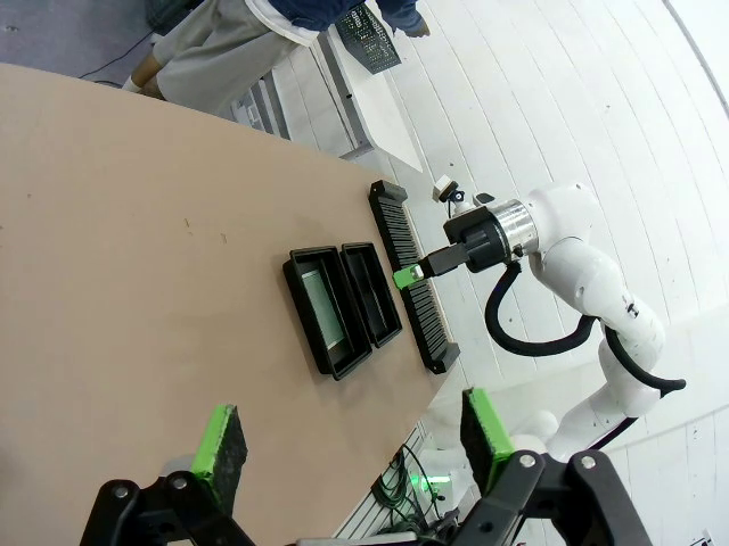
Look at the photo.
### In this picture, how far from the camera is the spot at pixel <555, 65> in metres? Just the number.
1.76

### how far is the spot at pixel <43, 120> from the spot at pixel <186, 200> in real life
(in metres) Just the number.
0.19

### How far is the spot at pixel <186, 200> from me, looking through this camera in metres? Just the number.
0.44

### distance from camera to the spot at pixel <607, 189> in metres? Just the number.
1.73

